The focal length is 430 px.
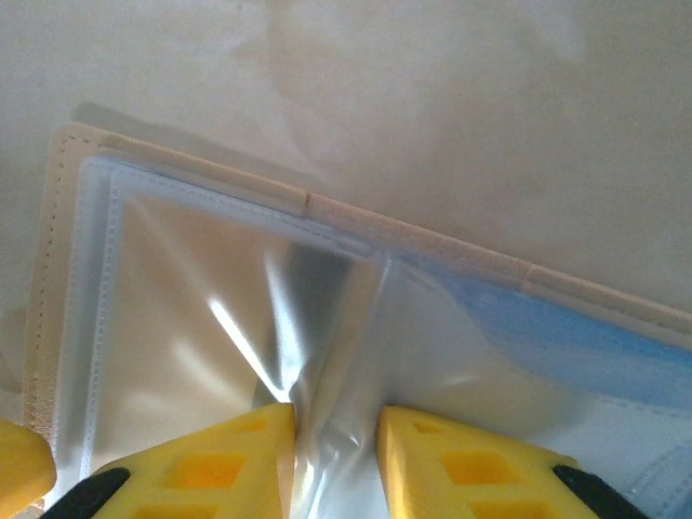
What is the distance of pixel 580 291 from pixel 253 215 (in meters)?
0.064

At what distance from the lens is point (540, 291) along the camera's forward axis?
0.079m

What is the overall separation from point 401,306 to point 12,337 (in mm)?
108

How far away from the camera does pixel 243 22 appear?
0.083m

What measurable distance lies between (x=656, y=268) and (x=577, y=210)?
0.67 inches

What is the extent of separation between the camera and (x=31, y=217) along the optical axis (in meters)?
0.105

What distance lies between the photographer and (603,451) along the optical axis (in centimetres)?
7.7

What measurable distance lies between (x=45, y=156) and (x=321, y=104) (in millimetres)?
69

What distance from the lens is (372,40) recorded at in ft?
0.257

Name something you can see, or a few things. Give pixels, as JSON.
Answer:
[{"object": "clear sleeve", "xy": [335, 357]}]

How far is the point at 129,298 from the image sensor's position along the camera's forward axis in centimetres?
9.6

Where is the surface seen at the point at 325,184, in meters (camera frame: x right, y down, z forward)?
(-0.004, -0.016, 0.086)

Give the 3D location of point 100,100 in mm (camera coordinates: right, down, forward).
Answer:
(-55, -37, 94)

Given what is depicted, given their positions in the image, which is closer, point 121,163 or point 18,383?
point 121,163

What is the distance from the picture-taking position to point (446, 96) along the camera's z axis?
0.253 feet

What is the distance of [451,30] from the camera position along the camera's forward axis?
7.5 cm

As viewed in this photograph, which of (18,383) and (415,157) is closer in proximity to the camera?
(415,157)
